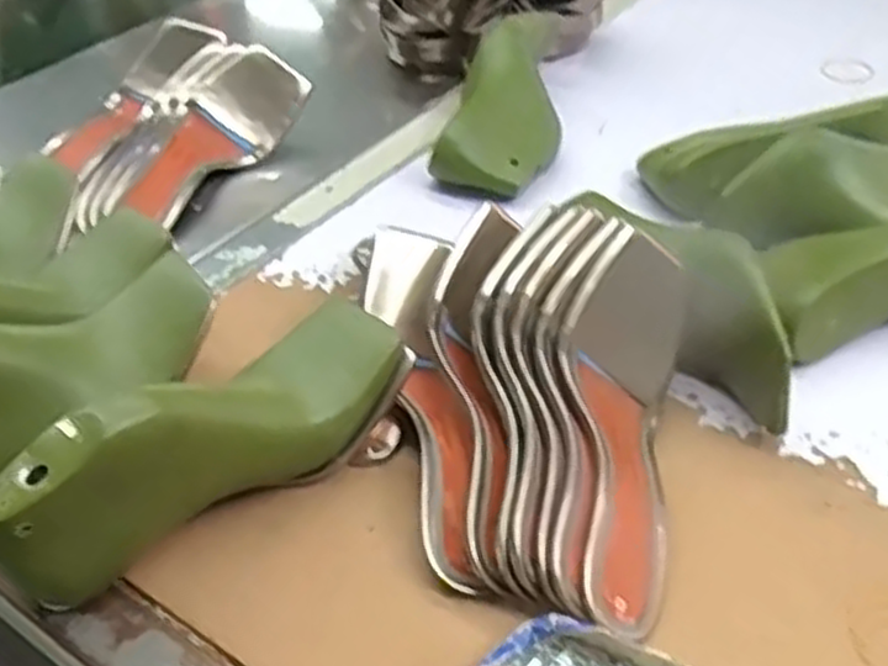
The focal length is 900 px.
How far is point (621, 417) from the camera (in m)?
0.449
